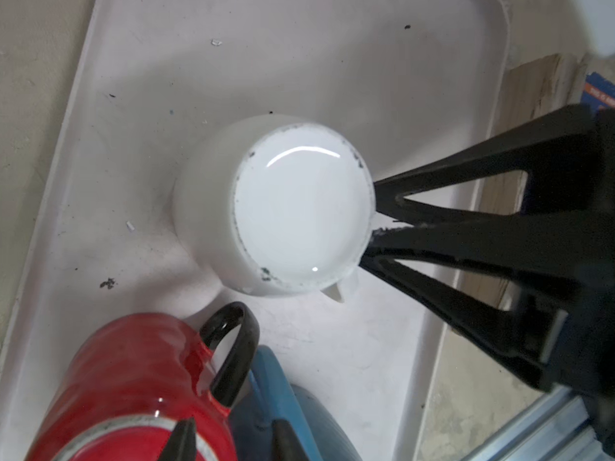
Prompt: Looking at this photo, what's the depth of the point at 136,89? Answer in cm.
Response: Approx. 17 cm

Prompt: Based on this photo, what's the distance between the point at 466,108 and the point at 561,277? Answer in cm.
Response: Approx. 20 cm

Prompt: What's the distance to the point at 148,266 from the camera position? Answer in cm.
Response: Approx. 18 cm

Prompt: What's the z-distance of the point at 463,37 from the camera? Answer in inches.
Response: Approx. 11 in

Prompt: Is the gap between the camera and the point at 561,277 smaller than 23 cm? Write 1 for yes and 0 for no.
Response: 1

